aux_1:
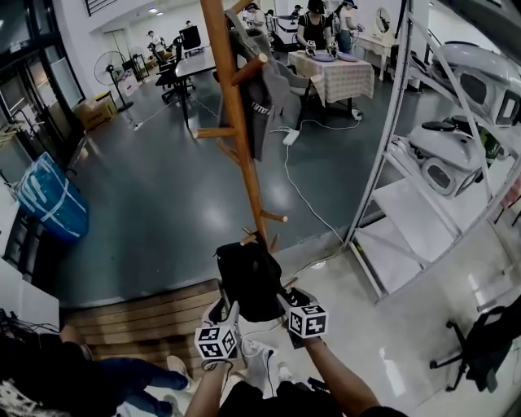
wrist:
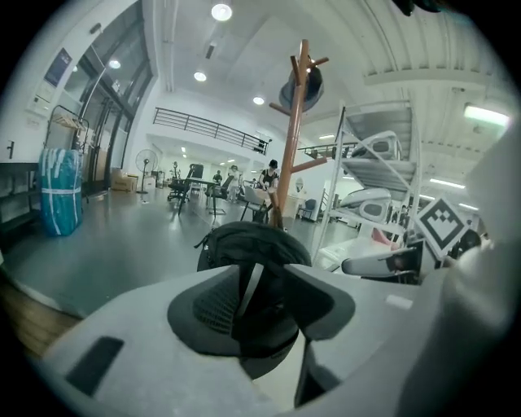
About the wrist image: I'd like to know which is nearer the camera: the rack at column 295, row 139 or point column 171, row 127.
The rack at column 295, row 139.
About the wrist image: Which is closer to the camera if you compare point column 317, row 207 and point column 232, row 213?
Point column 232, row 213.
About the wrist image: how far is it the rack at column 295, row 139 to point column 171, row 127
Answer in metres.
6.10m.
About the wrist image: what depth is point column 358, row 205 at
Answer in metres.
0.75m.
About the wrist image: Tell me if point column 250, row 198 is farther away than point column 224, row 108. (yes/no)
No.
